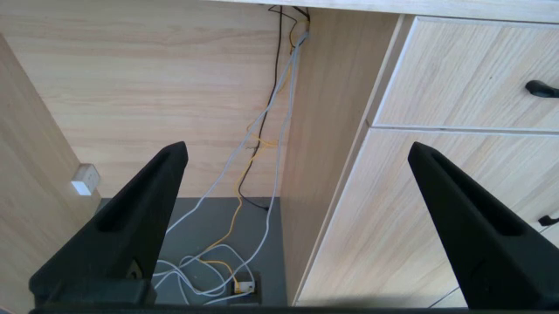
Which one is closer to the lens, the point at (444, 185) or the point at (277, 60), in this image? Use a full sentence.
When the point at (444, 185) and the point at (277, 60) are compared by distance to the camera, the closer is the point at (444, 185).
Who's closer to the camera, the point at (383, 286) or the point at (53, 197)? Use a full sentence.
The point at (383, 286) and the point at (53, 197) differ in depth, and the closer of them is the point at (383, 286).
what depth is the point at (90, 118) at
Measure in cm. Use a full sentence.
The depth at the point at (90, 118) is 86.8cm.
Please tell me the depth of the point at (34, 188) as seen from the camera. Measure in cm. Use a full sentence.
The point at (34, 188) has a depth from the camera of 78.5cm.
